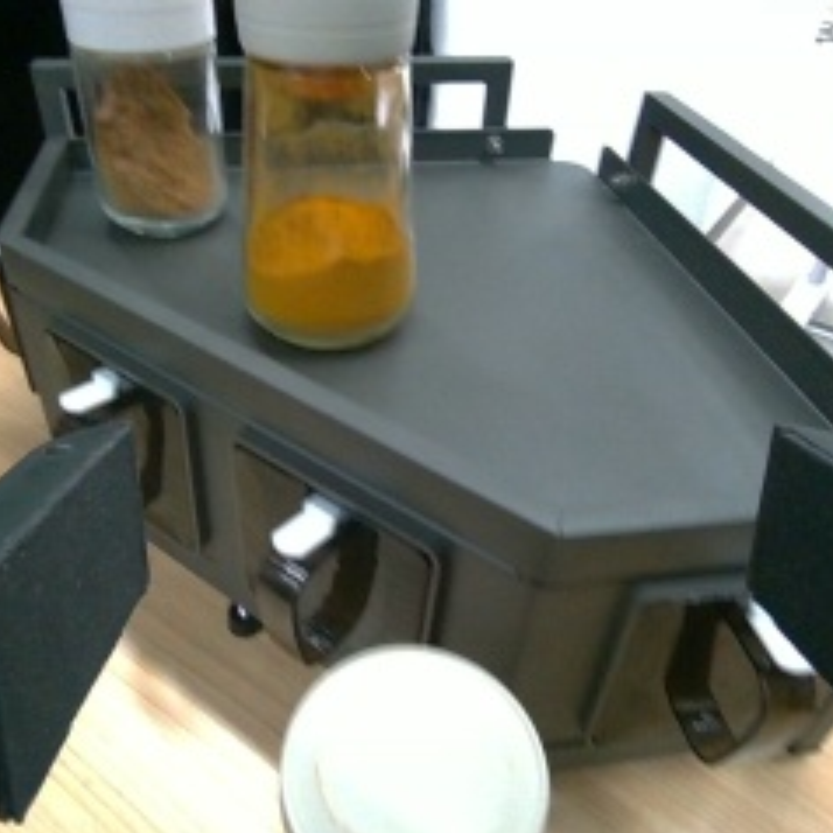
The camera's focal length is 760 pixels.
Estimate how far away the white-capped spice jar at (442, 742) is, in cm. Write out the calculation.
Real size ≈ 5.1 cm
Edge pixels: (285, 742), (540, 742)
Apparent size = 540 - 285 = 255 px
Depth = focal length * real size / apparent size = 760 * 5.1 / 255 = 15.2 cm
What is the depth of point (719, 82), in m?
1.91
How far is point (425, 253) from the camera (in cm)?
33.0
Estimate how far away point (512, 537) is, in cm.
18.6
